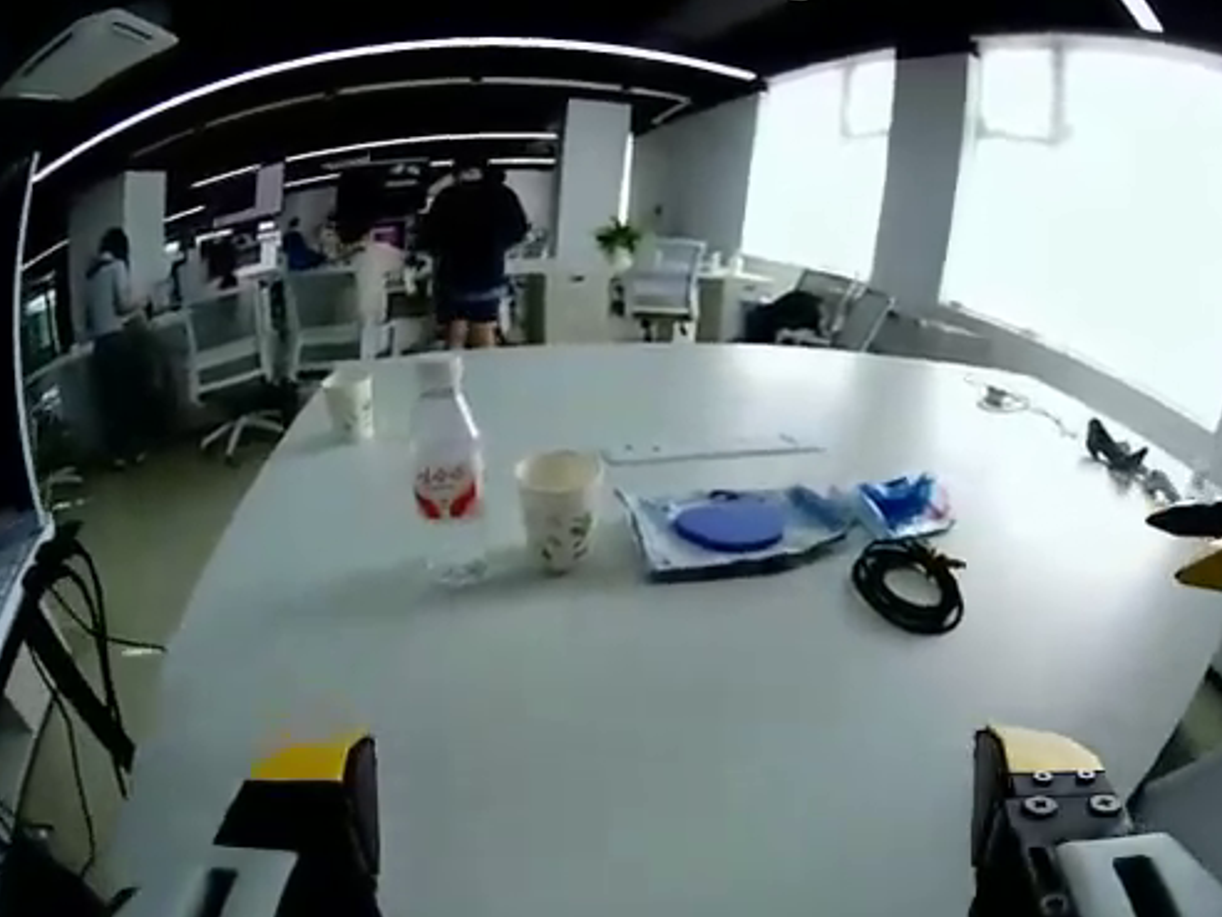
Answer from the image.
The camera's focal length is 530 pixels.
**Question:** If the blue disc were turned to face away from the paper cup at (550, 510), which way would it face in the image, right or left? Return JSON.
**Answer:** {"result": "right"}

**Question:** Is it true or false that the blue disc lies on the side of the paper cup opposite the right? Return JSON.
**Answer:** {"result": "false"}

